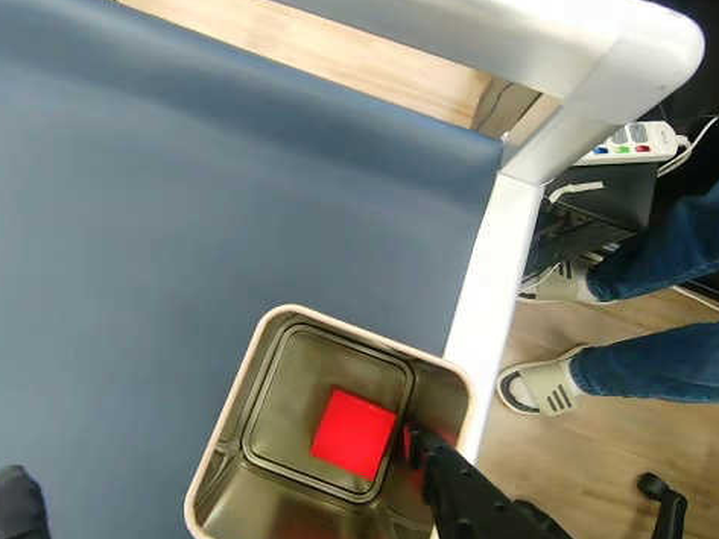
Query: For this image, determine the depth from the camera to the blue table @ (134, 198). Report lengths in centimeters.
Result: Approximately 17.2 centimeters
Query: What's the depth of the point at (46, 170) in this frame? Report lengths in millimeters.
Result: Approximately 167 millimeters
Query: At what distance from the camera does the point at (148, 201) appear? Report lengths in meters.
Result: Approximately 0.173 meters
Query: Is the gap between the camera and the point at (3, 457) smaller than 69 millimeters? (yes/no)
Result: No
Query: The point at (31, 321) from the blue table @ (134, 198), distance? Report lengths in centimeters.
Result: Approximately 7.3 centimeters
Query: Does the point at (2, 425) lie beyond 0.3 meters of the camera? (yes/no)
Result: No
